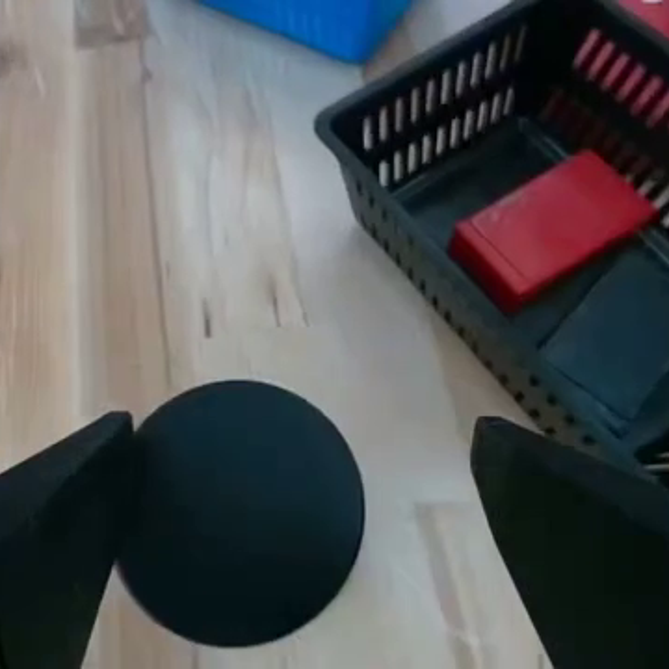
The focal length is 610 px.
Input: Judging by the picture, is the gripper right of the red block seen at (567, 214) or left of it?
1. right 2. left
Output: 2
Input: To avoid the black tray seen at (666, 361), does the gripper go right or left?
1. right 2. left
Output: 2
Input: Considering only the vertical axis of the image, is the red block seen at (567, 214) down or up from the black tray seen at (666, 361)?
1. down 2. up
Output: 2
Input: Advancing 0.06 m: do the gripper fingertips stop short of the red block seen at (567, 214)?
1. No 2. Yes
Output: 2
